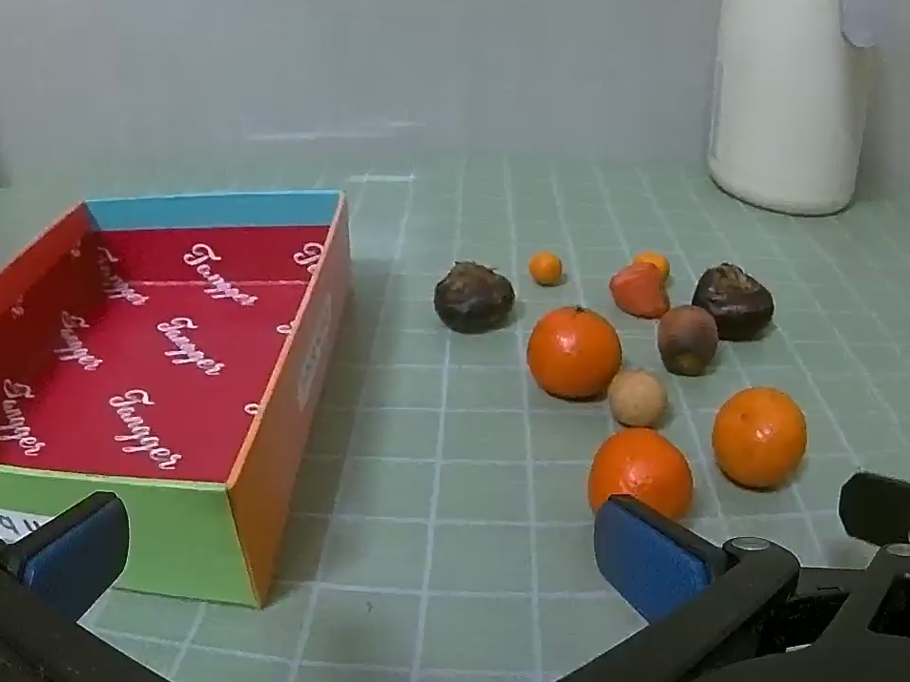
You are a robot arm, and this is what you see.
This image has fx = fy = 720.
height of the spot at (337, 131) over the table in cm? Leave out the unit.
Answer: 1.7
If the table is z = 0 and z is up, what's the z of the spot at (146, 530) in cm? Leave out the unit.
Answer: 3.8
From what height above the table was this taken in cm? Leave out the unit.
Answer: 19.3
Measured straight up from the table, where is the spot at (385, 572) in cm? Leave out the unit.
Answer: 0.0
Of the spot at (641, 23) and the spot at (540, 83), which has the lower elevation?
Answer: spot at (540, 83)
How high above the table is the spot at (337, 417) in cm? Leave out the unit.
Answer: 0.0
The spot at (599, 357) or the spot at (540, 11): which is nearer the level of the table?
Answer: spot at (599, 357)
